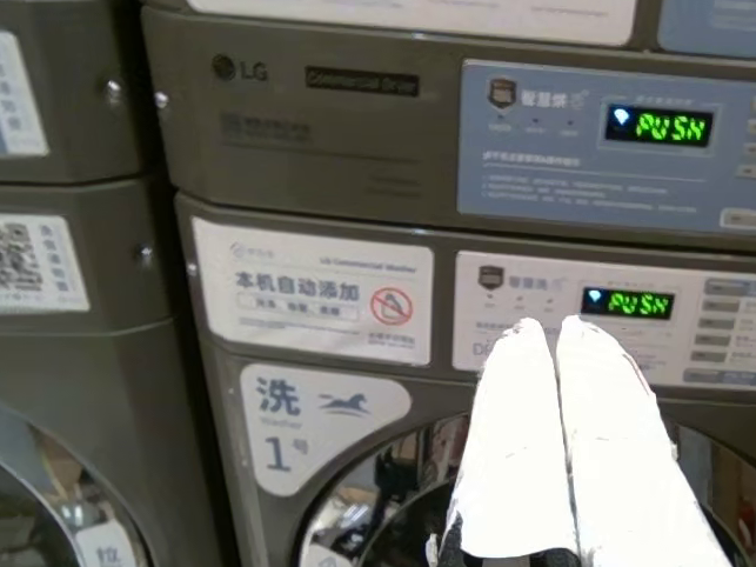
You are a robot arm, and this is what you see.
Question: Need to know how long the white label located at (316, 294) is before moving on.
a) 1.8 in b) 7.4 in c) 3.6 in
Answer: b)

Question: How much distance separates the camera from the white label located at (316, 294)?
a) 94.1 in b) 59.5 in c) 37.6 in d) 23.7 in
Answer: d)

